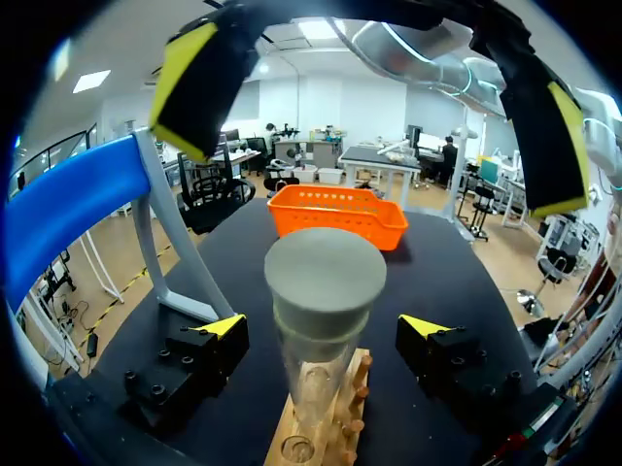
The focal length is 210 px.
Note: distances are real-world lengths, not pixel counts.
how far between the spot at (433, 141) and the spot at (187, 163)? 5.05 m or so.
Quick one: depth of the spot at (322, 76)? About 3.78 m from the camera.
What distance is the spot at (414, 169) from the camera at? About 1.50 m from the camera.
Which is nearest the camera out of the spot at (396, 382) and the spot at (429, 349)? It looks like the spot at (429, 349) is nearer.
